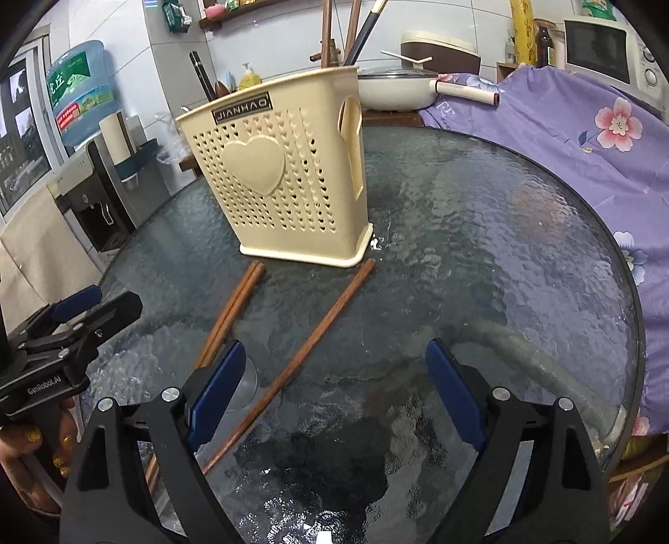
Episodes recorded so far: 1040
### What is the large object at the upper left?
A blue plastic water bottle

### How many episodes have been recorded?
1040 episodes

### At what distance from the camera does the point at (149, 376) appear?
6.6in

### Tell me the distance from the viewpoint to the single chopstick located at (318, 335).
6.8in

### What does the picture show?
An open gripper with blue pads faces a round glass table holding brown chopsticks and a cream perforated utensil holder, with kitchen items behind.

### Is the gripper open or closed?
The gripper is open.

### does the camera sit more than 11in from the point at (384, 417)
(yes/no)
no

### Say whether the white pan located at (397, 90) is located less than 50in from the camera that shot this. (yes/no)
yes

